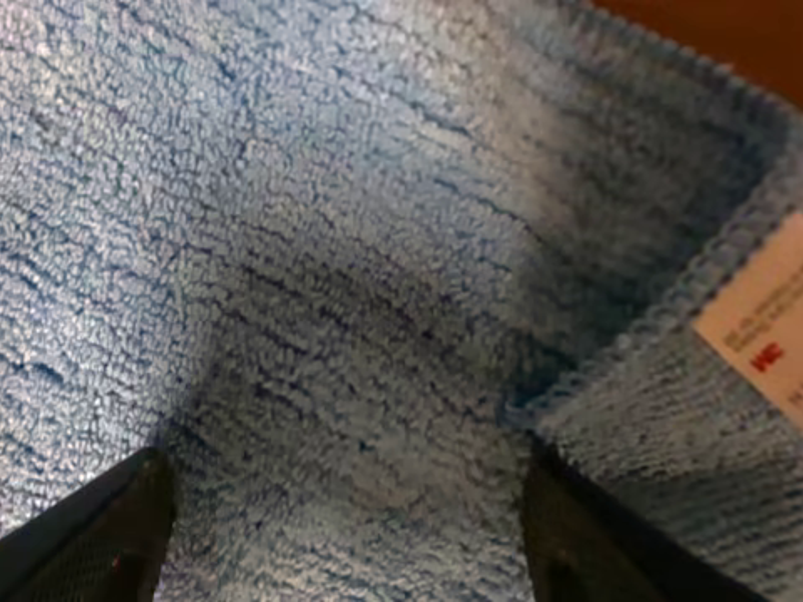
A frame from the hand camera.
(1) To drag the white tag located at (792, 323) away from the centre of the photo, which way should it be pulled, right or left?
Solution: Right
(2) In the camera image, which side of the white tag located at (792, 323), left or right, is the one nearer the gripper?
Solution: Left
